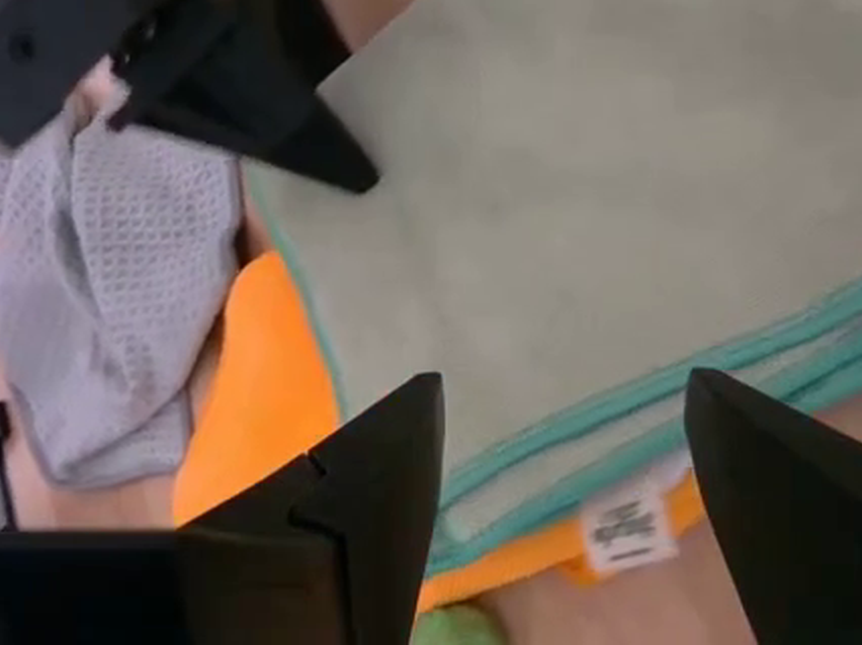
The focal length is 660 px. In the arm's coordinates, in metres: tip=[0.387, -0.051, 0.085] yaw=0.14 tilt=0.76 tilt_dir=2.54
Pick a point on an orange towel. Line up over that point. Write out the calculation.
Orange towel: pixel (270, 413)
Going straight down, the gripper lands at: (723, 383)
Offset right in the image ≈ -0.176 m
Offset up in the image ≈ -0.015 m
Image right, in the arm's axes = (cos(yaw), sin(yaw)) = (cos(0.14), sin(0.14)) = (0.990, 0.140)
Image up, in the arm's axes = (-sin(yaw), cos(yaw)) = (-0.140, 0.990)
Move = offset right × image right + offset up × image up = -0.176 × (0.990, 0.140) + (-0.015) × (-0.140, 0.990) = (-0.172, -0.039) m
New position = tip + move = (0.387, -0.051) + (-0.172, -0.039) = (0.215, -0.090) m
Length of the move = √((-0.172)² + (-0.039)²) = 0.176 m
Lined up before moving (within 0.02 m)? 0.176 ≥ 0.02, so no
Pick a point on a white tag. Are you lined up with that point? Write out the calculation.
White tag: pixel (630, 540)
Going straight down, the gripper lands at: (723, 383)
Offset right in the image ≈ -0.027 m
Offset up in the image ≈ -0.045 m
Image right, in the arm's axes = (cos(yaw), sin(yaw)) = (cos(0.14), sin(0.14)) = (0.990, 0.140)
Image up, in the arm's axes = (-sin(yaw), cos(yaw)) = (-0.140, 0.990)
Move = offset right × image right + offset up × image up = -0.027 × (0.990, 0.140) + (-0.045) × (-0.140, 0.990) = (-0.020, -0.048) m
New position = tip + move = (0.387, -0.051) + (-0.020, -0.048) = (0.367, -0.099) m
Length of the move = √((-0.020)² + (-0.048)²) = 0.052 m
Lined up (within 0.02 m)? 0.052 ≥ 0.02, so no
